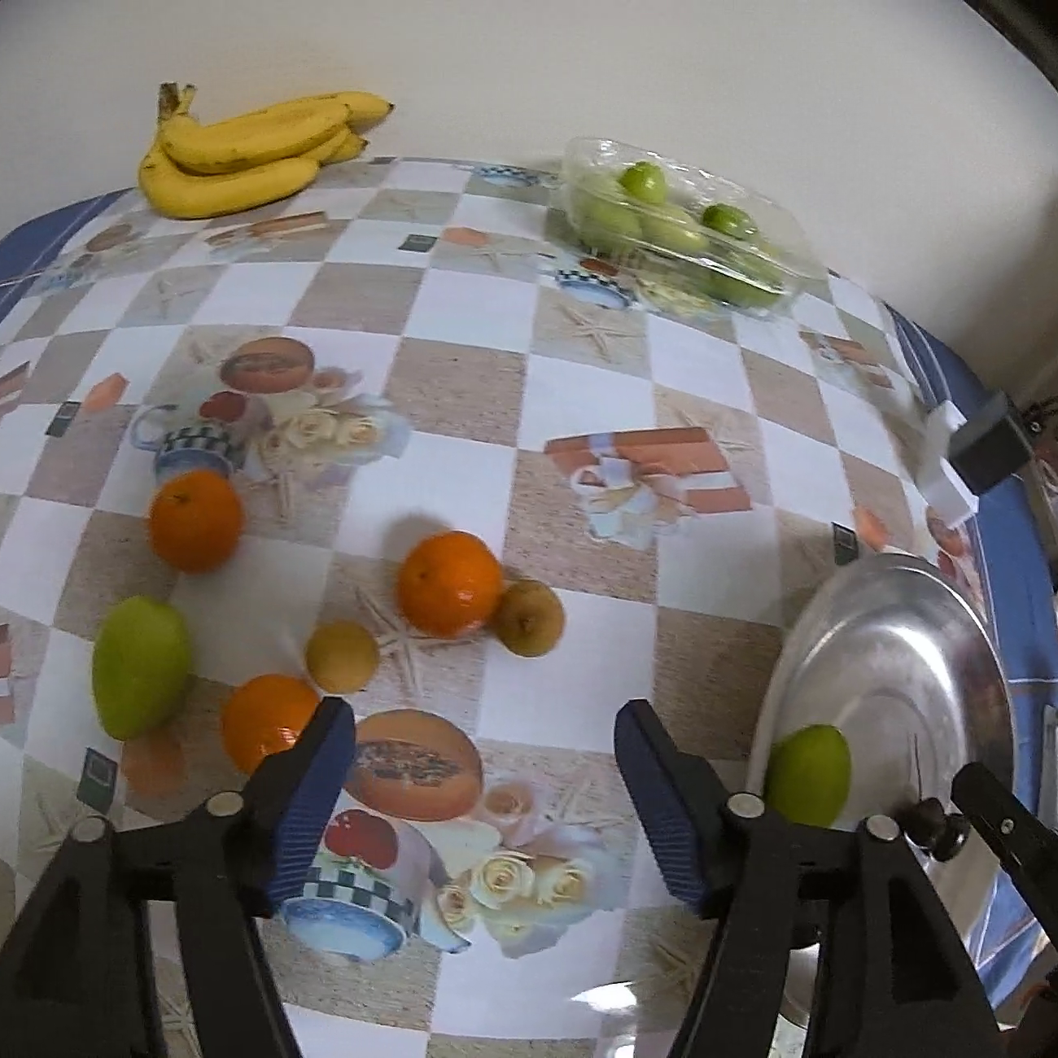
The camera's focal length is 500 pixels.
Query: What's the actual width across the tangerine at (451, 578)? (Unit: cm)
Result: About 3.6 cm across.
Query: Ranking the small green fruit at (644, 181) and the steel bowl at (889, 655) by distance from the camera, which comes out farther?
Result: The small green fruit is more distant.
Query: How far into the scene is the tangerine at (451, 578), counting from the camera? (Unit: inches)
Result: Looks like 6.4 in.
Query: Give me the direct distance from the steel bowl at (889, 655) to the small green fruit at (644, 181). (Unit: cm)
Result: approx 35.9 cm
